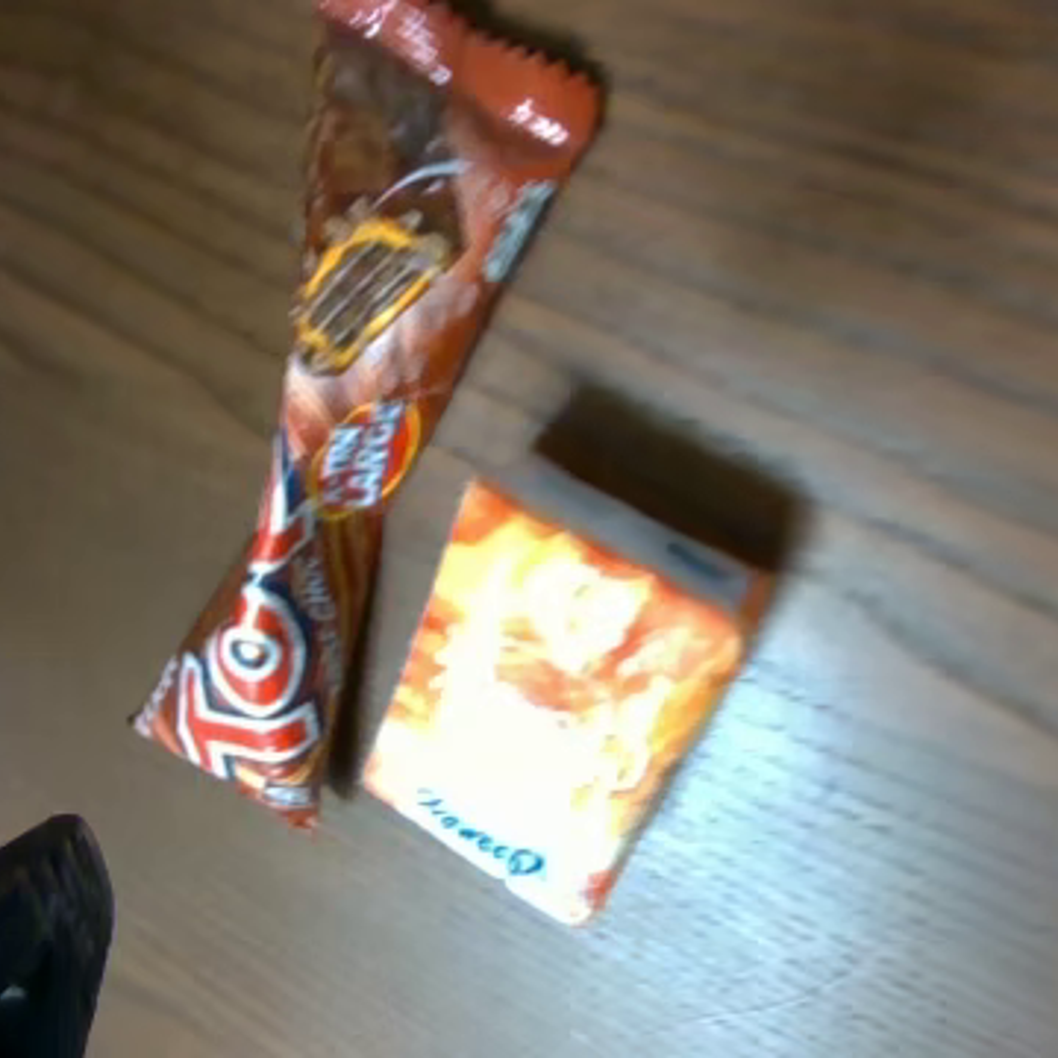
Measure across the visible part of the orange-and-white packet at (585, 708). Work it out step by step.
Physical size ≈ 5.1 cm
Endpoints: (419, 626), (680, 756)
Size in the image = √((680 − 419)² + (756 − 626)²) = 292 px
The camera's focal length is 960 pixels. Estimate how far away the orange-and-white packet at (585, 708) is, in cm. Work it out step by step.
Distance = focal length × physical size / size in the image = 960 × 5.1 / 292 = 16.8 cm
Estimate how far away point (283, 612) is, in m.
0.185
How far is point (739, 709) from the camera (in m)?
0.181
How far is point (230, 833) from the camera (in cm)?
25.4
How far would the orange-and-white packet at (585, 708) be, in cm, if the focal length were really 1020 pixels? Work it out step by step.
Distance = focal length × physical size / size in the image = 1020 × 5.1 / 292 = 17.8 cm
